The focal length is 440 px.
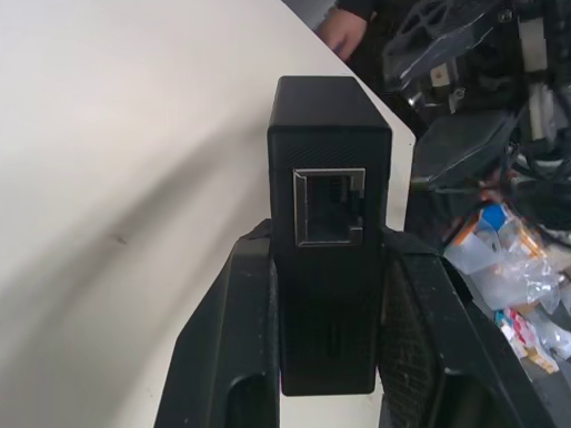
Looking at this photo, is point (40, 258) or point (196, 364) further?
point (40, 258)

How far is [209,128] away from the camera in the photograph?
0.318m

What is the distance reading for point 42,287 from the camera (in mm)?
176

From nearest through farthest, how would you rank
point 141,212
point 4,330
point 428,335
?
point 428,335 → point 4,330 → point 141,212

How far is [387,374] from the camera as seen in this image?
80mm

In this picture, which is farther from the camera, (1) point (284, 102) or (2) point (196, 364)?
(1) point (284, 102)

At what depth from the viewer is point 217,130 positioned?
0.324 metres

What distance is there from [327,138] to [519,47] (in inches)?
5.25

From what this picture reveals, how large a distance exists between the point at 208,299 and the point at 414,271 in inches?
1.36

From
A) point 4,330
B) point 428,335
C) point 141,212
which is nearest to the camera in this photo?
point 428,335

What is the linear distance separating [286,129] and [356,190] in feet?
0.054

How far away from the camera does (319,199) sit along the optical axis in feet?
0.254

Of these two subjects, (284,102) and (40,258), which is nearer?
(284,102)

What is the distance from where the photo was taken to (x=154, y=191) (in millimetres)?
248

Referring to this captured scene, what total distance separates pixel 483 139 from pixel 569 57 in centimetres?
4.2

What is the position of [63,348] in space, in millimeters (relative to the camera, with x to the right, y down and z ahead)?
(-85, 52, 169)

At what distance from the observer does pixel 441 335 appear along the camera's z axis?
6.2cm

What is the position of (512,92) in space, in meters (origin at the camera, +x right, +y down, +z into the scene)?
(0.094, -0.051, 0.178)

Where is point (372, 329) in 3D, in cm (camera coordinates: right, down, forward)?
(1.7, 2.2, 8.5)

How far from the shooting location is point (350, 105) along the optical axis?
8.6cm

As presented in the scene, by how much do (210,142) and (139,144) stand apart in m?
0.060

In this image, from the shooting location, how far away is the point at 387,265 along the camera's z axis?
0.082 metres

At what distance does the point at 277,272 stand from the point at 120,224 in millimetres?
160
